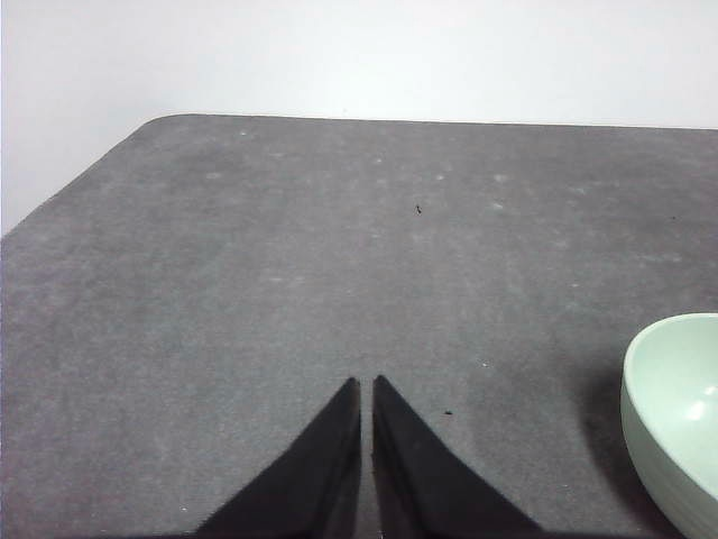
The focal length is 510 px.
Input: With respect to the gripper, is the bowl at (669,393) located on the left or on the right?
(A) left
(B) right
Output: B
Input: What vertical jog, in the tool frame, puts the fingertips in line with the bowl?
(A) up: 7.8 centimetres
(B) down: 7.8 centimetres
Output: B
